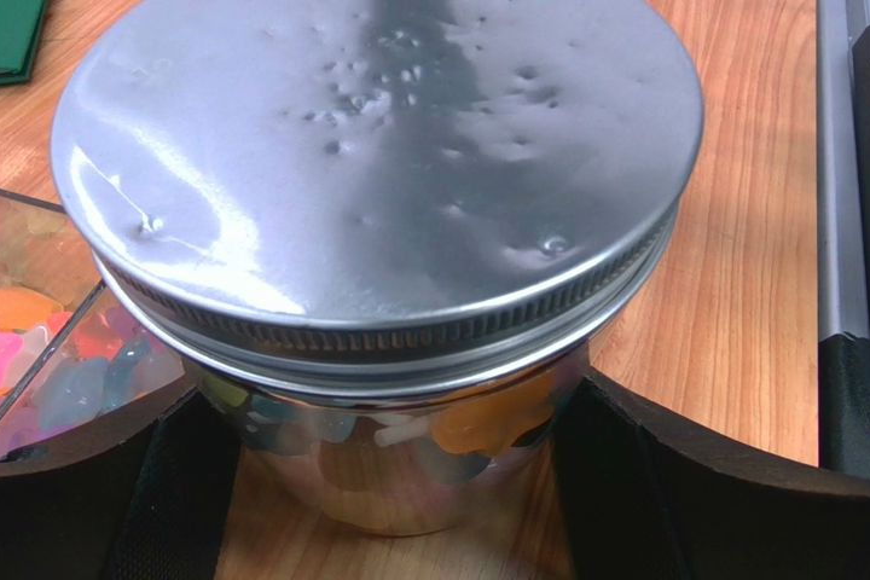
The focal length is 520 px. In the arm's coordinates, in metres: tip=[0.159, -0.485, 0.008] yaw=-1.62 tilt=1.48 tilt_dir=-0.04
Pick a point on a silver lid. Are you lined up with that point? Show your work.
Silver lid: at (370, 178)
Spot straight below the gripper: (398, 359)
Gap right in the image ≈ 0.001 m
Gap up in the image ≈ -0.028 m (measured parallel to the ground, though from here the point appears above the landing spot)
Image right, in the arm's axes = (cos(yaw), sin(yaw)) = (cos(-1.62), sin(-1.62)) = (-0.049, -0.999)
Image up, in the arm's axes = (-sin(yaw), cos(yaw)) = (0.999, -0.049)
Move = gap right · image right + gap up · image up = 0.001 · (-0.049, -0.999) + (-0.028) · (0.999, -0.049) = (-0.028, 0.000) m
Target = tip + move = (0.159, -0.485) + (-0.028, 0.000) = (0.131, -0.485) m
Length of the move = √((-0.028)² + 0.000²) = 0.028 m
Lined up (within 0.02 m)? 0.028 ≥ 0.02, so no
